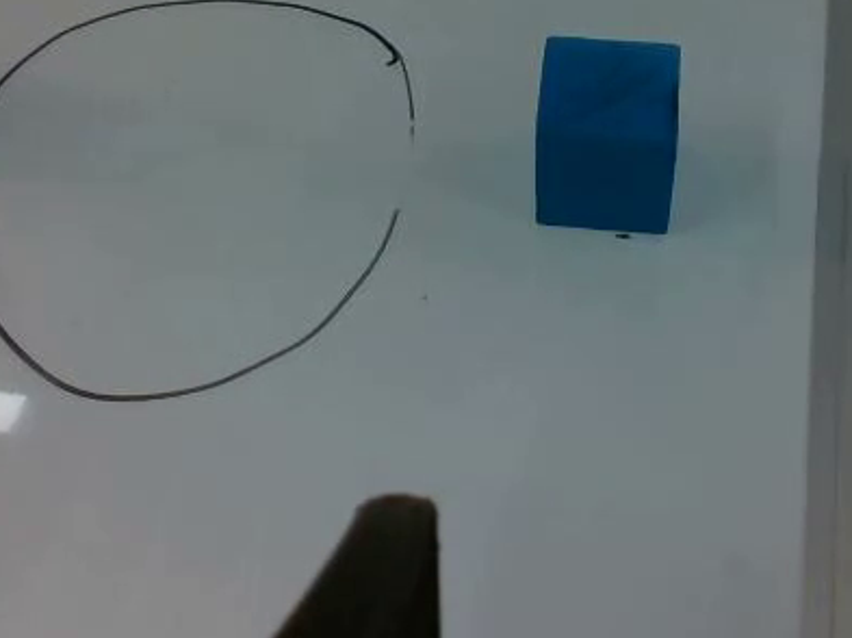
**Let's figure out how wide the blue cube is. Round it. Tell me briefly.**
A gripper closing on the blue cube needs an opening of about 2 inches.

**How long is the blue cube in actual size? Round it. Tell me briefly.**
The overall length of the blue cube works out to 3 inches.

